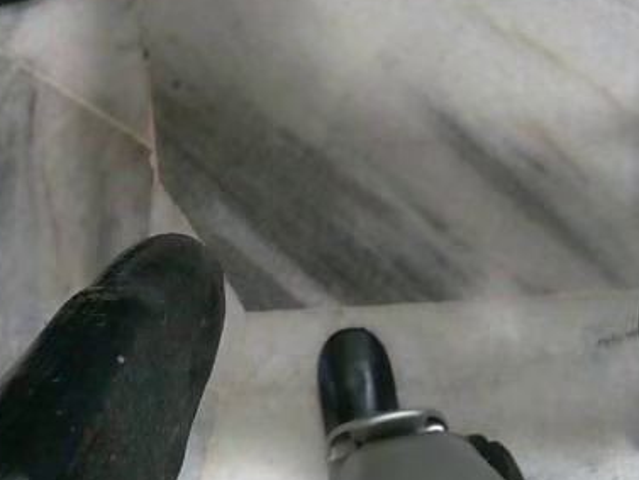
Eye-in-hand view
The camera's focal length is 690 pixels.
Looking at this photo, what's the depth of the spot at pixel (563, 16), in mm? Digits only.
650
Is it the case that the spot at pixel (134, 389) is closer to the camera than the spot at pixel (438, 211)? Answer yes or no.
Yes.
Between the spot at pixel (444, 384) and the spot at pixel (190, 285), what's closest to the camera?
spot at pixel (190, 285)
